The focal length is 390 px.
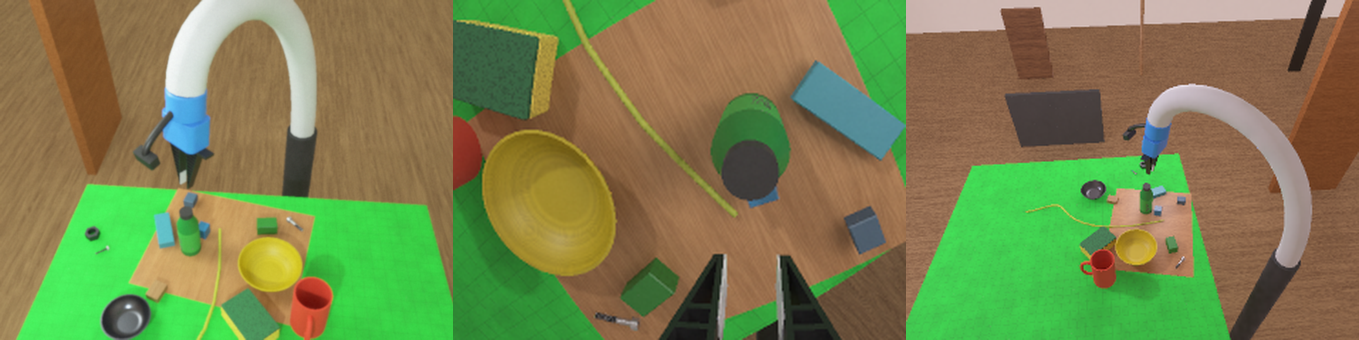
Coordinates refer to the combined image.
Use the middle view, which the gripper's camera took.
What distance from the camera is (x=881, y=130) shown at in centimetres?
28.6

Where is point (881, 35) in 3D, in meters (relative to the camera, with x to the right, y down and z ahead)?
(0.166, -0.110, 0.280)

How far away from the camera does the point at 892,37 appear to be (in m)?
0.279

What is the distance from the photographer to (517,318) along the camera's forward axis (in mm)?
457

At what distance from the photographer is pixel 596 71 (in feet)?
1.099

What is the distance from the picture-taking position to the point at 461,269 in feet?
1.480

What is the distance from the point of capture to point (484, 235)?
0.421 metres

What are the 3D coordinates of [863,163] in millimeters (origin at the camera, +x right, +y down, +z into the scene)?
(160, -3, 317)

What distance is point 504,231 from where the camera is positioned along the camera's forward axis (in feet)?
1.206

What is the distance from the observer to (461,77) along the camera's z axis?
319mm

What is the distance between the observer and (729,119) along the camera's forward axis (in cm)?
23.2
